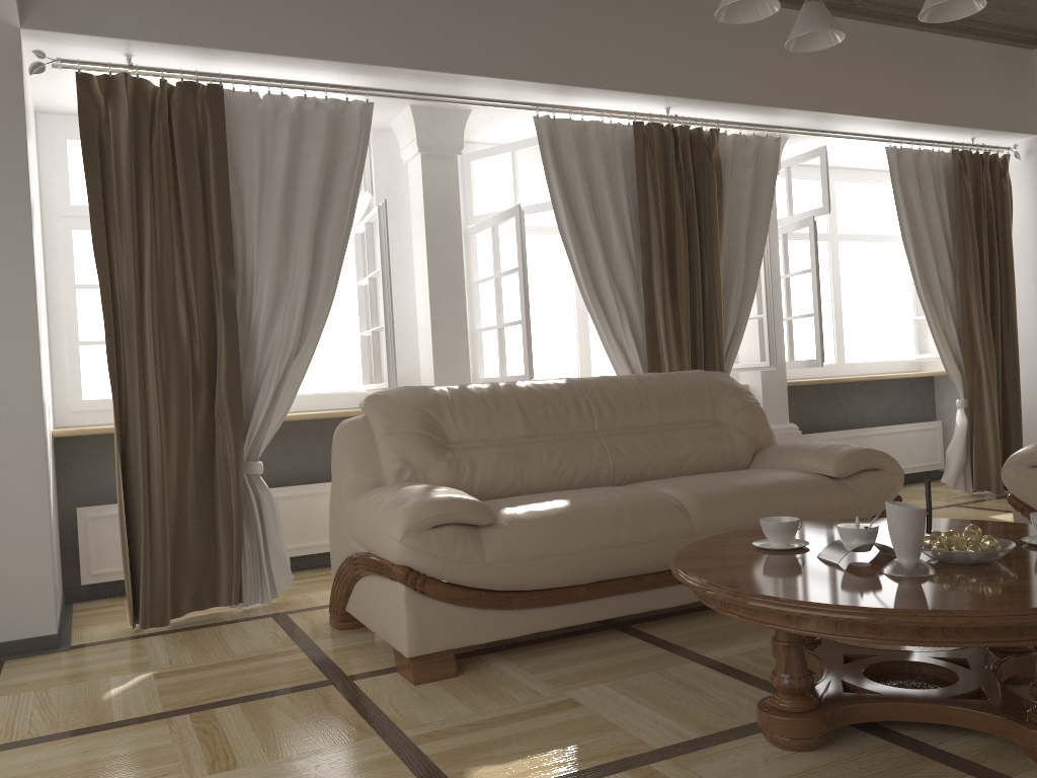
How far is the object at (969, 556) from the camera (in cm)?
216.5
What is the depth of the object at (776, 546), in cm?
245.4
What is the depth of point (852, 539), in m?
2.204
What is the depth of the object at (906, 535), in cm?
207.5
